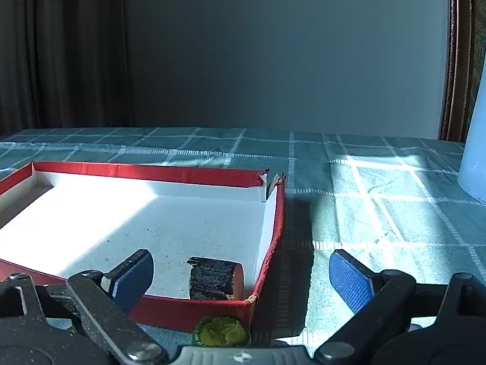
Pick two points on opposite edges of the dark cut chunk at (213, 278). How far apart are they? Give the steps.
Real size ≈ 3.5 cm
Edges: (189, 278), (243, 278)
Size in the image = 243 − 189 = 54 px
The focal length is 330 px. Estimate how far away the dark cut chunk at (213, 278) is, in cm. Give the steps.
Depth = focal length × real size / size in the image = 330 × 3.5 / 54 = 21.4 cm
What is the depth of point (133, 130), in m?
0.642
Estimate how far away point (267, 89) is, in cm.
113.7
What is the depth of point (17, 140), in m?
0.600
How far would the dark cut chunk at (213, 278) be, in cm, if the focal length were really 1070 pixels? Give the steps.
Depth = focal length × real size / size in the image = 1070 × 3.5 / 54 = 69.4 cm
